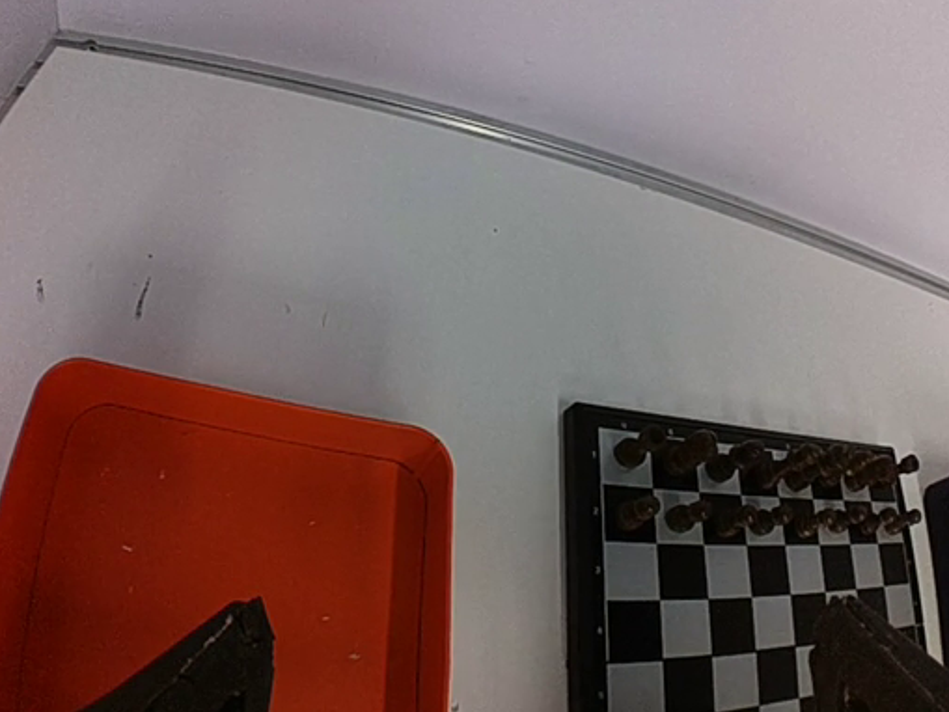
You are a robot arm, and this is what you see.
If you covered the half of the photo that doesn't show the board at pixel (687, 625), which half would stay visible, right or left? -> right
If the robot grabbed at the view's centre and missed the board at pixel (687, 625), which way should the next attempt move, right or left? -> right
